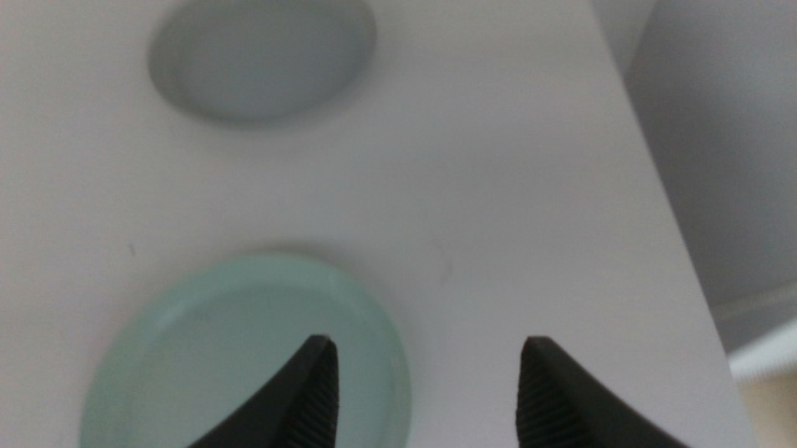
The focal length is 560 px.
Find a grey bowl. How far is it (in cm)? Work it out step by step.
Position in the image: (260, 56)
Edges: (148, 61), (367, 61)
Size in the image = 367 - 148 = 219 px
True size ≈ 17.7 cm
Depth = focal length × true size / size in the image = 560 × 17.7 / 219 = 45.3 cm
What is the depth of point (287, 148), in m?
0.416
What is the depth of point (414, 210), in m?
0.391
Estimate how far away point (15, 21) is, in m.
0.478
